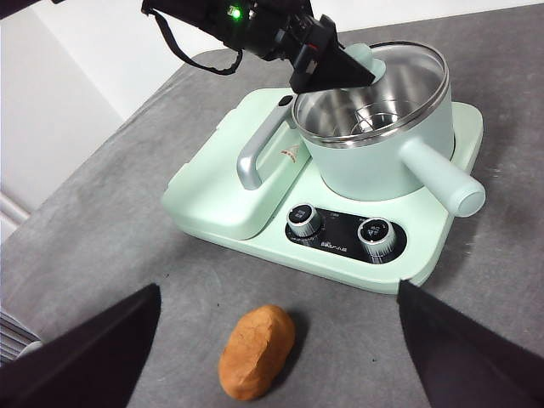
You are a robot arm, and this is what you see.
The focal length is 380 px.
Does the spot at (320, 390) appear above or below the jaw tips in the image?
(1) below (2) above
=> (1)
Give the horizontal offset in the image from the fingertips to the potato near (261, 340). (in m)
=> 0.017m left
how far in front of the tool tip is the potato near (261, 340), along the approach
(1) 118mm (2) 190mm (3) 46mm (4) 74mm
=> (2)
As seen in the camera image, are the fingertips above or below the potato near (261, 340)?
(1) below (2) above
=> (2)
